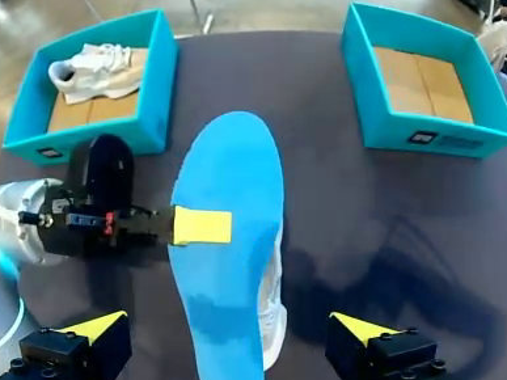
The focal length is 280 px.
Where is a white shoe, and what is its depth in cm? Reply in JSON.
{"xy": [270, 308], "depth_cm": 37.0}
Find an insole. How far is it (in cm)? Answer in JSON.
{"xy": [229, 173], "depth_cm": 20.8}
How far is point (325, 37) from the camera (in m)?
0.554
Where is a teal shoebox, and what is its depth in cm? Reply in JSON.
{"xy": [146, 29], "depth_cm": 49.9}
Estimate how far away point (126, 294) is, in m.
0.507
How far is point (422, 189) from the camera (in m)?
0.471
